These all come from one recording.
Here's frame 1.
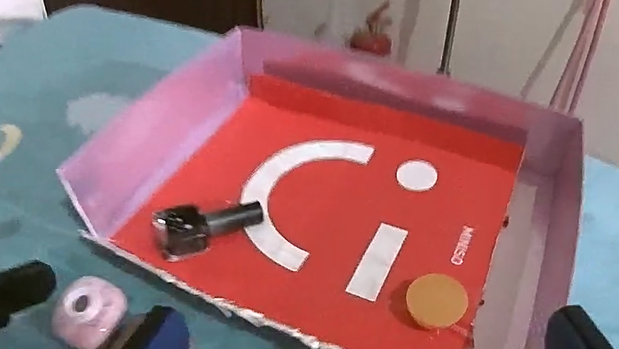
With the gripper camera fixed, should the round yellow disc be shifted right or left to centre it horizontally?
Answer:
left
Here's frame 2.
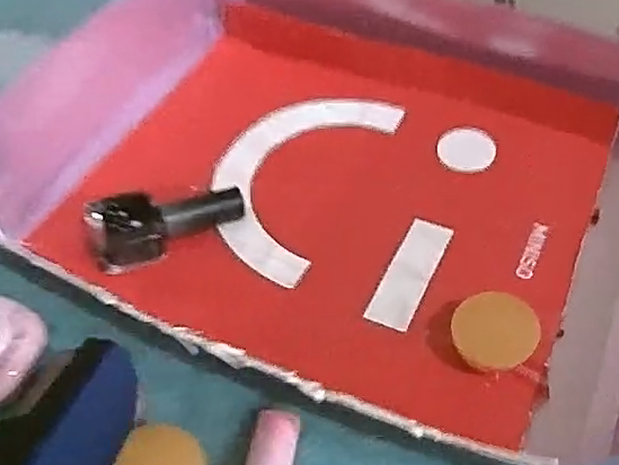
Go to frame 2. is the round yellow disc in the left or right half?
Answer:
right
